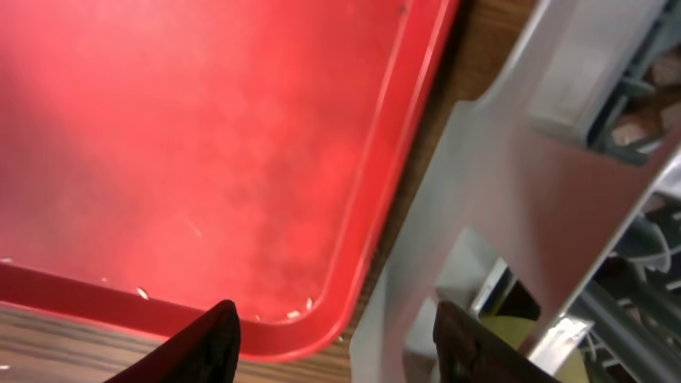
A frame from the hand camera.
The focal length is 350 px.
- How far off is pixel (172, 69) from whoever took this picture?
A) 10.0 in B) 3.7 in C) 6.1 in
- C
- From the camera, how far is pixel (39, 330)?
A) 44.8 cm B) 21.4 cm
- B
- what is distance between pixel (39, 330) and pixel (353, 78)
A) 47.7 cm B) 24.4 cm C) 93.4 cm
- B
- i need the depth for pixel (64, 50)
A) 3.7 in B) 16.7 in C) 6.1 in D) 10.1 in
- C
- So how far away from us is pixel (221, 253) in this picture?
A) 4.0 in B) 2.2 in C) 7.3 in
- C
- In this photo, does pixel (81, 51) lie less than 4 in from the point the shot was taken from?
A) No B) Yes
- A
